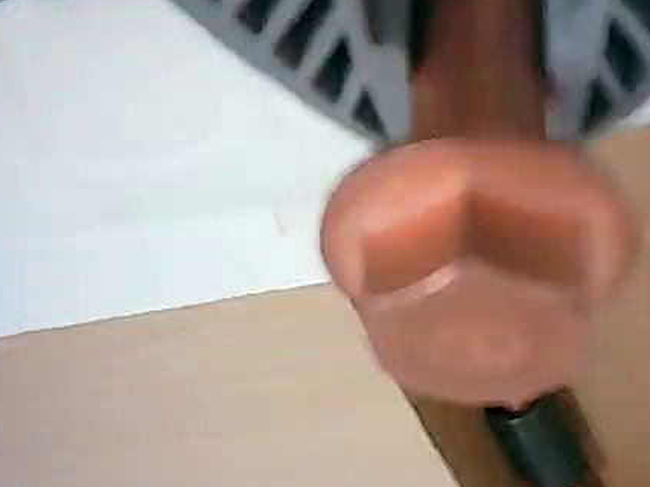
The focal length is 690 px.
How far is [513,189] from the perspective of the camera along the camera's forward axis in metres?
0.080

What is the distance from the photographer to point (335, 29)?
84 millimetres

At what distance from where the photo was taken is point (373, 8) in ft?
0.272

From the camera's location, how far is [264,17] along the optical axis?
0.084 meters

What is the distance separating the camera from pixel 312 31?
87 mm

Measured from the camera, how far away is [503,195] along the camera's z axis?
0.079 meters

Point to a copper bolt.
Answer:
(478, 256)
